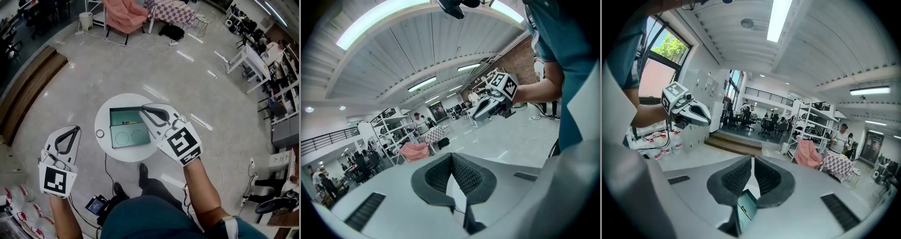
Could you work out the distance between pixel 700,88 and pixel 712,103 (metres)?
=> Straight line: 1.07 meters.
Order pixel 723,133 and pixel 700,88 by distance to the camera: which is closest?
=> Pixel 700,88 is closest.
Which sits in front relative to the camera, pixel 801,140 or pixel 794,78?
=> Pixel 801,140, it seems.
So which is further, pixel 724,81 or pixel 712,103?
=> The farther one is pixel 724,81.
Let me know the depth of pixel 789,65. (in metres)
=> Around 2.57 meters.
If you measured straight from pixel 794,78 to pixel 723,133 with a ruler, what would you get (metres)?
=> roughly 5.16 meters
